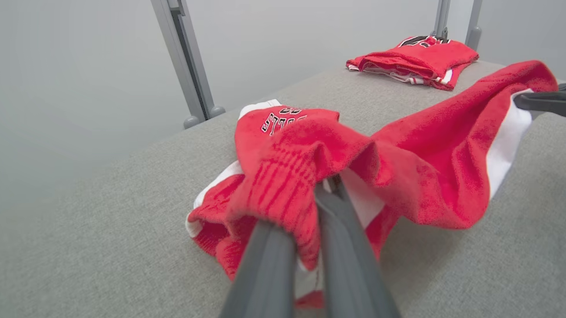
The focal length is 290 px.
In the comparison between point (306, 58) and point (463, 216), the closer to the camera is point (463, 216).
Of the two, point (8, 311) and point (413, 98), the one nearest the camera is point (8, 311).
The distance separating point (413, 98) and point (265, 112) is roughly 21.8 cm.
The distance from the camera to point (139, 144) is 69.4 cm.
